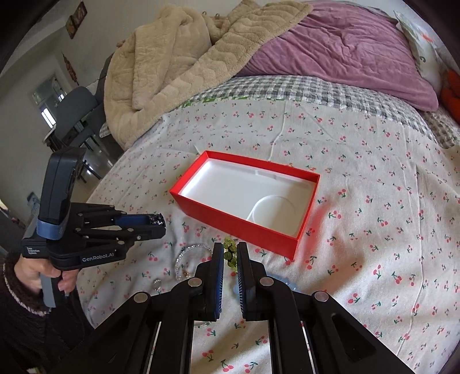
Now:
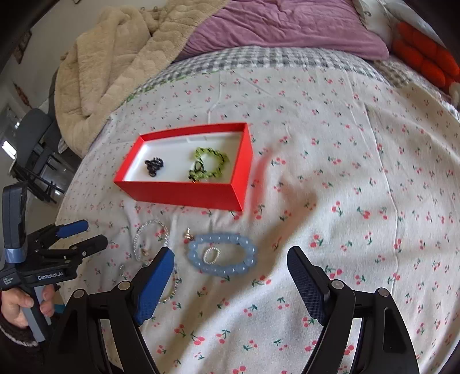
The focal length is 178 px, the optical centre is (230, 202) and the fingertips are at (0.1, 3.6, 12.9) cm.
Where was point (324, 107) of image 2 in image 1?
[381, 164]
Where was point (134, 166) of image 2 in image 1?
[193, 182]
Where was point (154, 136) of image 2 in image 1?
[220, 157]
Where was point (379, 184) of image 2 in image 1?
[414, 251]
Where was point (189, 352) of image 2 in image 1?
out of view
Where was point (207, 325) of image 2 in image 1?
[241, 357]
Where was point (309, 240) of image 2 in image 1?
[349, 297]
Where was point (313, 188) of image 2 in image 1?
[362, 249]
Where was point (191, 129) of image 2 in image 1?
[261, 162]
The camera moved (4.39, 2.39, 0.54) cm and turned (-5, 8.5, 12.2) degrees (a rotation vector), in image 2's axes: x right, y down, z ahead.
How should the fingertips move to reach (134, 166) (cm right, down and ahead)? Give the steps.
Match in image 1: (193, 182)
Lens distortion: too large to triangulate
Depth ≈ 23.8 cm
Right of the camera ≈ -14.7 cm
Down from the camera ≈ -5.5 cm
From the fingertips = (right, down, depth) - fingertips = (-14.7, -5.5, 23.8) - (0.1, 3.6, 12.9) = (-14.8, -9.1, 10.9) cm
Between the fingers? no
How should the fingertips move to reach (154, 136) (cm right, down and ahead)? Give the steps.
Match in image 1: (220, 157)
Lens distortion: too large to triangulate
Depth ≈ 24.4 cm
Right of the camera ≈ -11.8 cm
Down from the camera ≈ -10.2 cm
From the fingertips = (right, down, depth) - fingertips = (-11.8, -10.2, 24.4) - (0.1, 3.6, 12.9) = (-11.9, -13.8, 11.5) cm
Between the fingers? no
